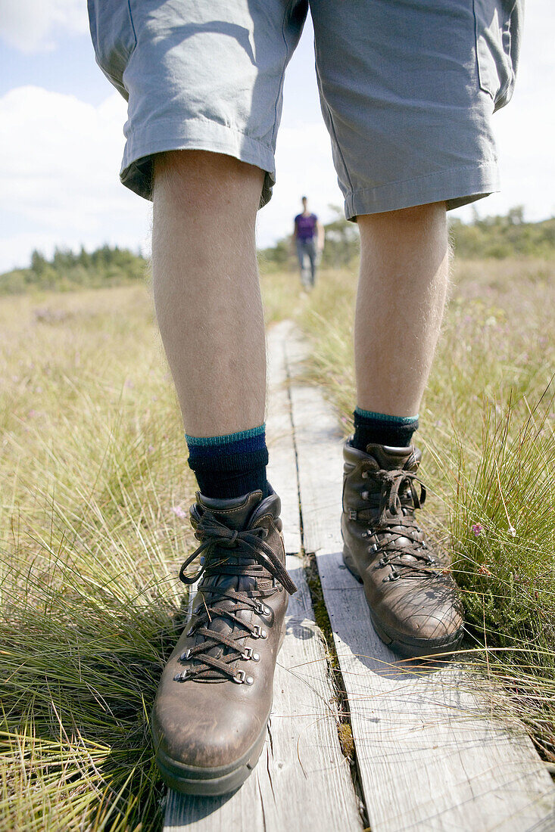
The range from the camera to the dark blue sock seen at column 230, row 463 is 58.3 cm.
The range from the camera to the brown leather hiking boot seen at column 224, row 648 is 56.0 cm.
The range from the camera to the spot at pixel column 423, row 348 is 70.7 cm.
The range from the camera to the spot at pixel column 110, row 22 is 54.3 cm.
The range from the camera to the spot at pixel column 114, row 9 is 53.5 cm.
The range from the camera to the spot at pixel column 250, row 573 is 60.3 cm.
